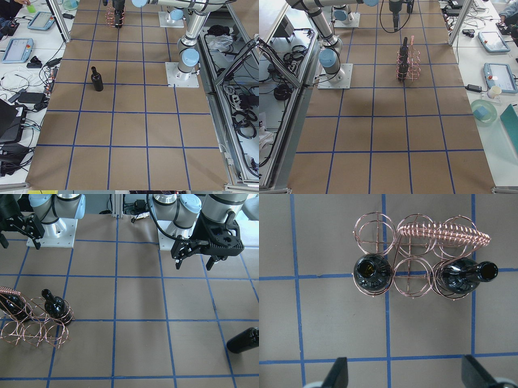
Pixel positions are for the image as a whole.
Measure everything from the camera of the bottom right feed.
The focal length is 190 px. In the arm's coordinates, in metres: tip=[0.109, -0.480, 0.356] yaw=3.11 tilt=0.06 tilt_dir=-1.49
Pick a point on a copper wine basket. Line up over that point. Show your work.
Copper wine basket: pixel (445, 232)
Spot straight below the gripper: (395, 308)
Offset right in the image ~ 0.044 m
Offset up in the image ~ 0.115 m
Image right, in the arm's axes = (cos(yaw), sin(yaw)) = (cos(3.11), sin(3.11)) = (-1.000, 0.032)
Image up, in the arm's axes = (-sin(yaw), cos(yaw)) = (-0.032, -1.000)
Move = offset right * image right + offset up * image up = 0.044 * (-1.000, 0.032) + 0.115 * (-0.032, -1.000) = (-0.048, -0.114) m
Goal = tip + move = (0.109, -0.480) + (-0.048, -0.114) = (0.061, -0.594) m
Distance to move = sqrt((-0.048)**2 + (-0.114)**2) = 0.124 m
Lined up to begin with (within 0.02 m)? 0.124 >= 0.02, so no
